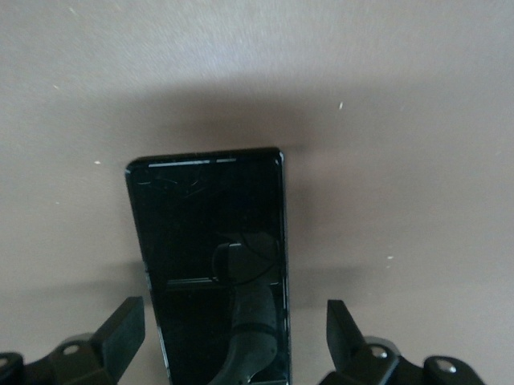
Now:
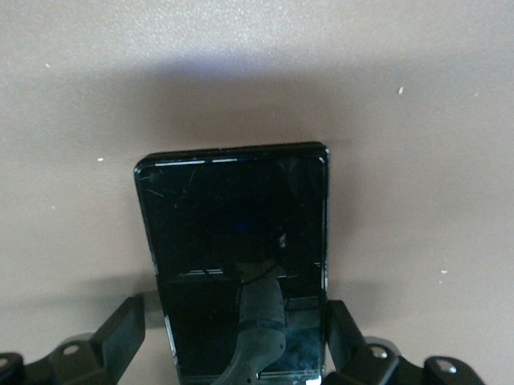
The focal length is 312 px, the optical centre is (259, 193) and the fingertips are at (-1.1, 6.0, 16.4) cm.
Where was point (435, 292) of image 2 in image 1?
[384, 275]
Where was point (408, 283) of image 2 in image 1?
[361, 268]
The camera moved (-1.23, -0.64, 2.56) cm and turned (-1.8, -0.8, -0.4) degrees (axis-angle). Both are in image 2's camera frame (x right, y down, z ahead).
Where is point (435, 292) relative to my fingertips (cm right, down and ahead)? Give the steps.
Same point in image 1: (384, 275)
Lens distortion: small
Without the rotation = (384, 275) rotated by (1.8, 0.8, 0.4) degrees = (388, 266)
Shift in x = 388 − 435 = -47 px
Pixels from centre = 388 − 259 = 129 px
Depth = (focal length × move right − pixels from centre × move ahead) / shift = (312 × (-1.23) − 129 × 2.56) / (-47) = (-383.76 − 330.24) / (-47) = -714 / (-47) = 15.2 cm
Right of the camera = (x − centre x) × depth / focal length = (435 − 259) × 15.2 / 312 = 8.6 cm
Down from the camera = (y − centre y) × depth / focal length = (292 − 193) × 15.2 / 312 = 4.8 cm
From the fingertips = (right, down, depth) − fingertips = (8.6, 4.8, 15.2) − (-1.1, 6.0, 16.4) = (9.7, -1.2, -1.2) cm
Between the fingers? no
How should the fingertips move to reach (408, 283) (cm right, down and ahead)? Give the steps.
Same point in image 1: (361, 268)
Lens distortion: small
Without the rotation = (361, 268) rotated by (1.8, 0.8, 0.4) degrees = (365, 259)
Shift in x = 365 − 408 = -43 px
Pixels from centre = 365 − 259 = 106 px
Depth = (focal length × move right − pixels from centre × move ahead) / shift = (312 × (-1.23) − 106 × 2.56) / (-43) = (-383.76 − 271.36) / (-43) = -655.12 / (-43) = 15.2 cm
Right of the camera = (x − centre x) × depth / focal length = (408 − 259) × 15.2 / 312 = 7.3 cm
Down from the camera = (y − centre y) × depth / focal length = (283 − 193) × 15.2 / 312 = 4.4 cm
From the fingertips = (right, down, depth) − fingertips = (7.3, 4.4, 15.2) − (-1.1, 6.0, 16.4) = (8.4, -1.6, -1.2) cm
Between the fingers? no
